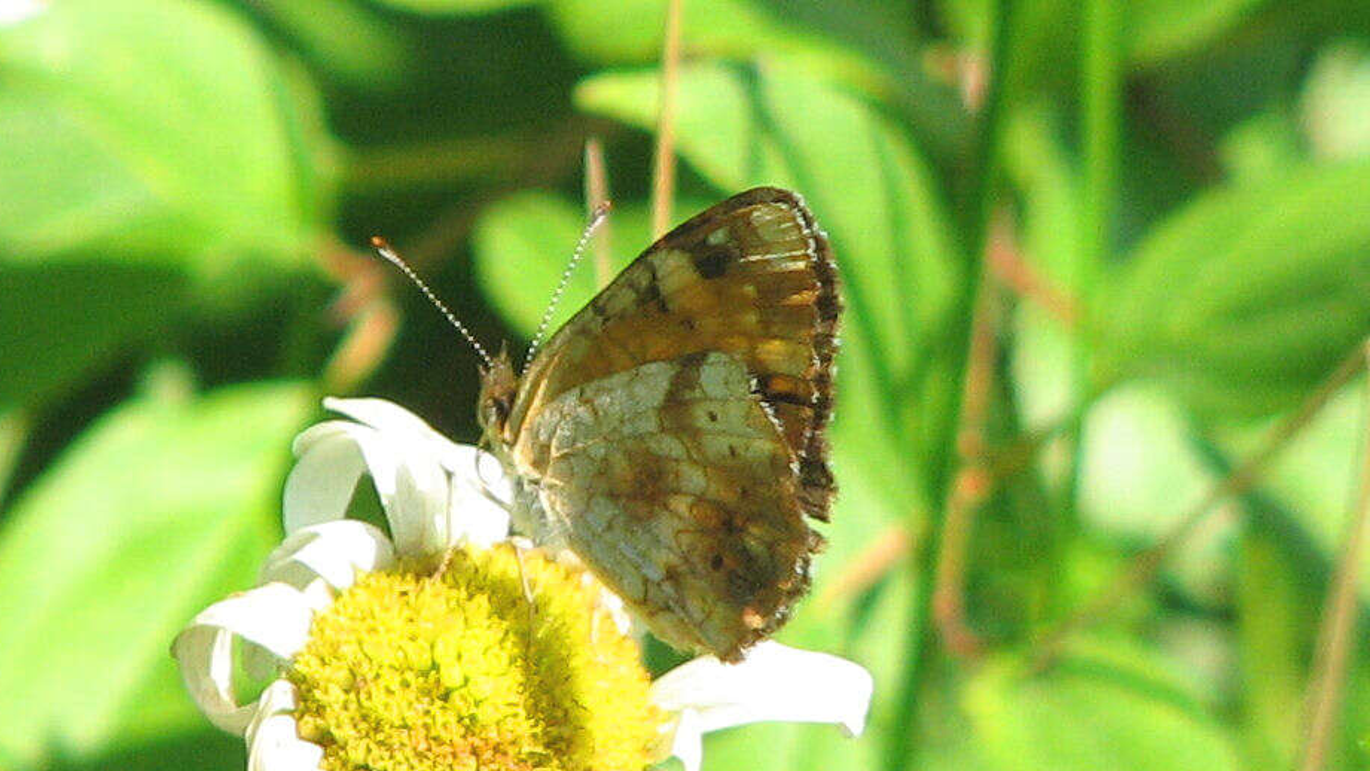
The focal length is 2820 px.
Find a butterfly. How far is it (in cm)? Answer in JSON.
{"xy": [687, 424], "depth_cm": 13.2}
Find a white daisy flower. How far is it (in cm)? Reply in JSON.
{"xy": [478, 716], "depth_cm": 11.9}
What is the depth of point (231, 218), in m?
0.165
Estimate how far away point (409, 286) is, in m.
0.178
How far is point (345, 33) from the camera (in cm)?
18.9
